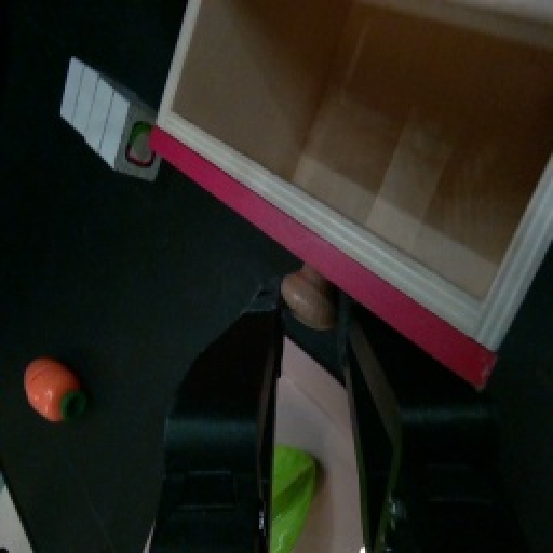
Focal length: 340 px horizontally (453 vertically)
For this photo, is the small tan knob at (316, 303) or the spot at (219, 389) closer to the camera? Reply in plain English.
That would be the spot at (219, 389).
Estimate the camera's range to the spot at (333, 102). In m, please. Reply in plain English.
0.177 metres.
Need the farther of the spot at (536, 122) and the spot at (288, 420) from the camera. Reply in plain English.
The spot at (288, 420), by depth.
How much distance separates the camera from the spot at (76, 167)? In m, please. Reply in plain English.
Somewhere near 0.338 metres.
The spot at (538, 85) — depth? In m, please. Reply in plain English.
I'd estimate 0.130 metres.
Checking: how far is the spot at (534, 366) from my camera right now? In m, please. Reply in plain English.
0.131 metres from the camera.
